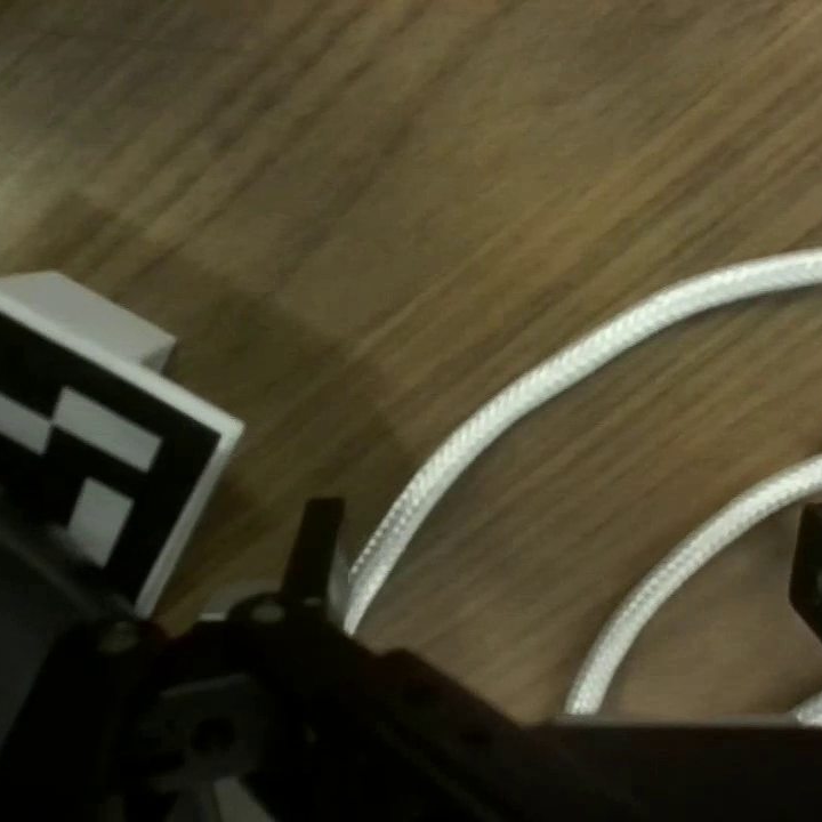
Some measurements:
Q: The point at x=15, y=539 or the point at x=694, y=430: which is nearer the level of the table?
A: The point at x=694, y=430.
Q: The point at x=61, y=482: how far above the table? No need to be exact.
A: About 2 cm.
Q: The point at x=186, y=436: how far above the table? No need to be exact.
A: About 3 cm.
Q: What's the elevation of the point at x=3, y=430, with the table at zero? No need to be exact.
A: About 2 cm.
